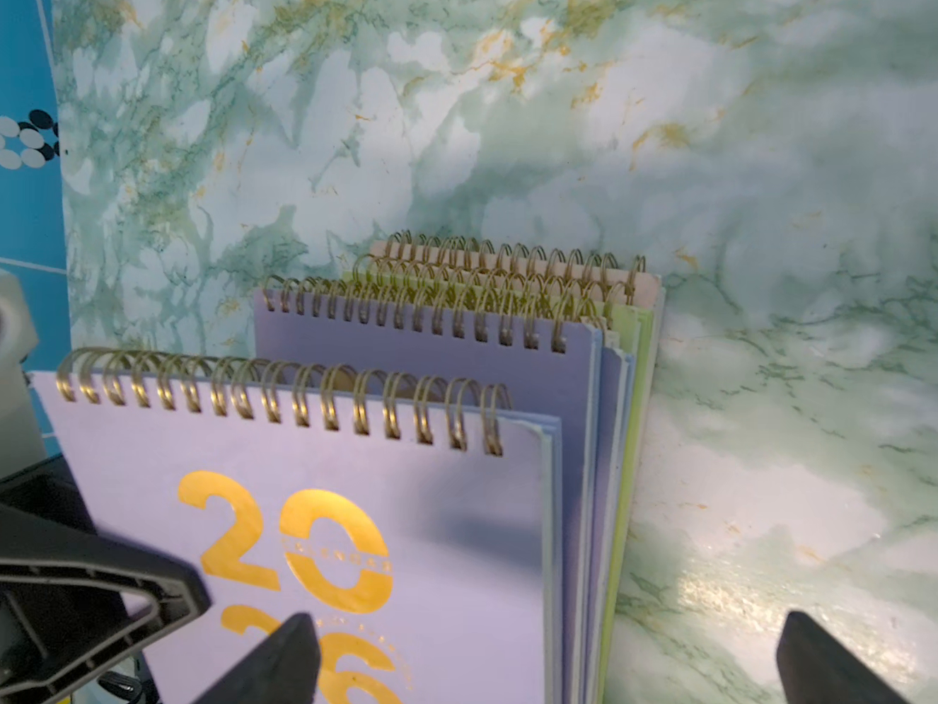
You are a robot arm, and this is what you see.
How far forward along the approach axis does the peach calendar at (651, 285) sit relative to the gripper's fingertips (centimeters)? roughly 10.0 cm
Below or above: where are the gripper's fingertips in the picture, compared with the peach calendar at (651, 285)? below
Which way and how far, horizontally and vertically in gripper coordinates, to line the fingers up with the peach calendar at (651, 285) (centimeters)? 4.0 cm to the right, then 3.8 cm up
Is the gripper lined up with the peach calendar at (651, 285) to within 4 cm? no
